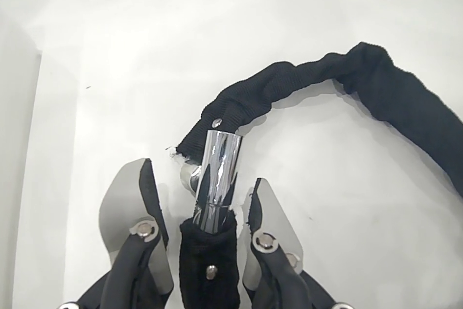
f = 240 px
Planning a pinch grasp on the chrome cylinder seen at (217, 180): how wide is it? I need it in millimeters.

18mm

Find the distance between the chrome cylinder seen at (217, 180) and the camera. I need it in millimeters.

112mm

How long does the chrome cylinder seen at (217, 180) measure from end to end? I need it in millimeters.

48mm

